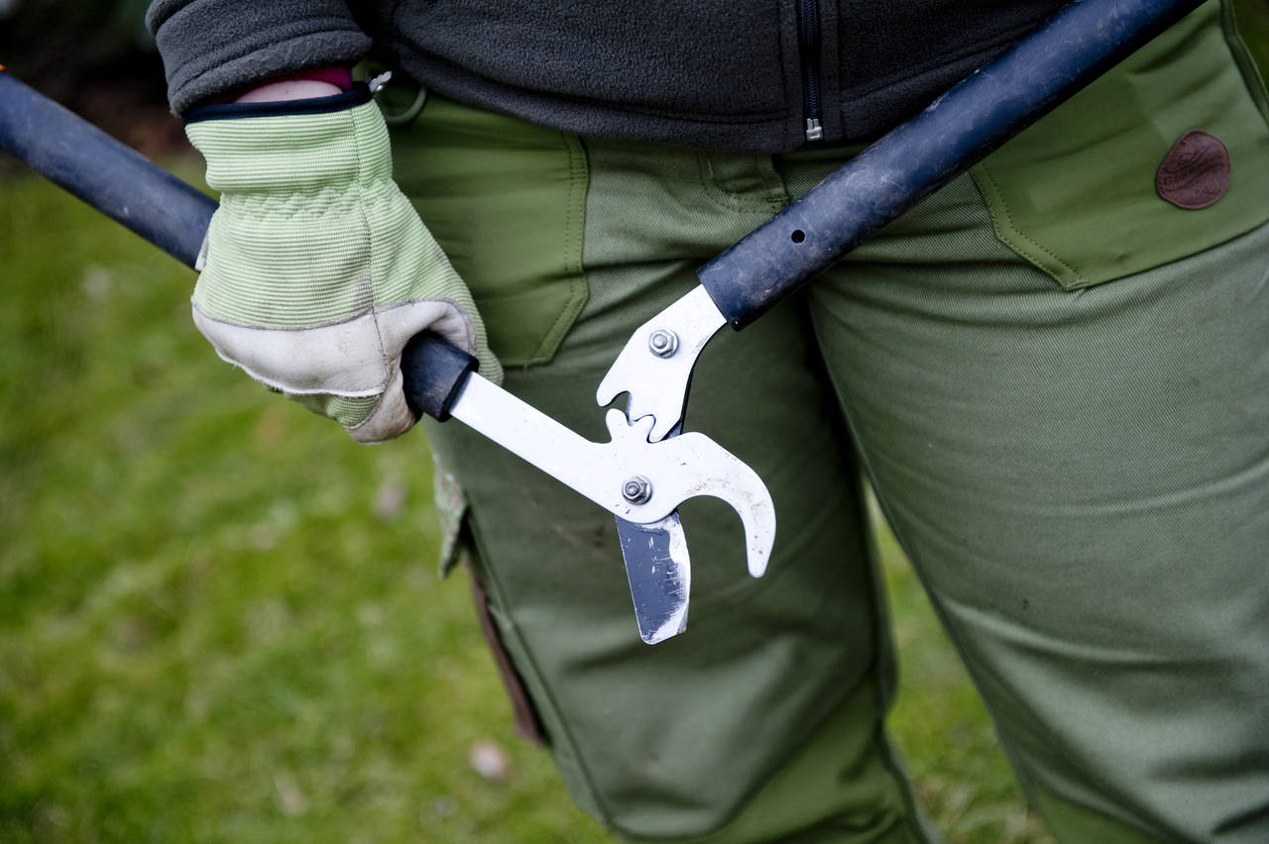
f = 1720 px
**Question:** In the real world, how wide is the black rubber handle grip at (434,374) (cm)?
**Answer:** 3.7cm

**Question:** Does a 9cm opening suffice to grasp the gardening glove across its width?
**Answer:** no

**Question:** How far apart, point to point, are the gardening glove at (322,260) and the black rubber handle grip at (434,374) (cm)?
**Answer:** 7.8cm

